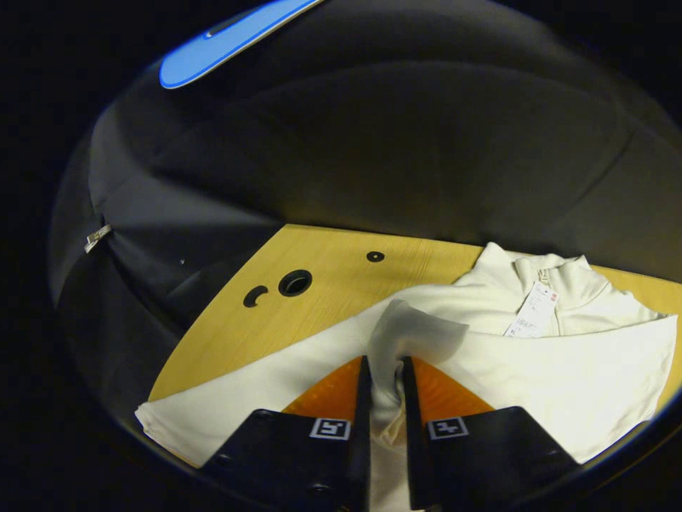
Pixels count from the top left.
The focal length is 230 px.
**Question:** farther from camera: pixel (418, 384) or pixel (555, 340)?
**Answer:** pixel (555, 340)

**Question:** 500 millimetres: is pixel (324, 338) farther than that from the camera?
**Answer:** No.

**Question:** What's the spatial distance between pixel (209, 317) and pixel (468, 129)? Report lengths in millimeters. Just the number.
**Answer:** 429

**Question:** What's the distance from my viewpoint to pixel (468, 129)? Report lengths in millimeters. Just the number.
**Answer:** 132

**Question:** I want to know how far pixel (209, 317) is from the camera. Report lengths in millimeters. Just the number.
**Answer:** 318

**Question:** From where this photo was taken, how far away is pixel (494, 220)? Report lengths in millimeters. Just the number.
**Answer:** 213

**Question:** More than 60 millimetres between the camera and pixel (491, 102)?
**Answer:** Yes.

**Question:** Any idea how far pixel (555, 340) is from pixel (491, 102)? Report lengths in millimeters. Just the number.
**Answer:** 244

